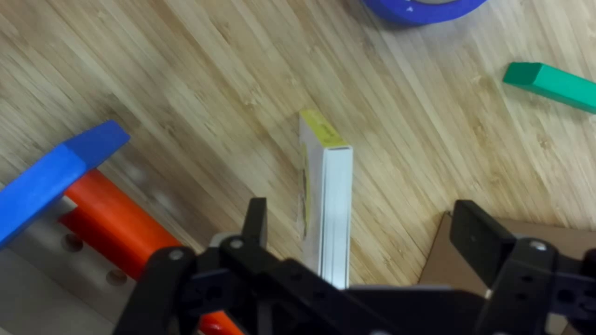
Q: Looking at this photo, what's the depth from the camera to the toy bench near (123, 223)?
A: Approximately 7.1 inches.
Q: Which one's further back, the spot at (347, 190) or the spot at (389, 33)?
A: Looks like the spot at (389, 33).
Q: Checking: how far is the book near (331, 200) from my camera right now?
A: Its depth is about 6.0 inches.
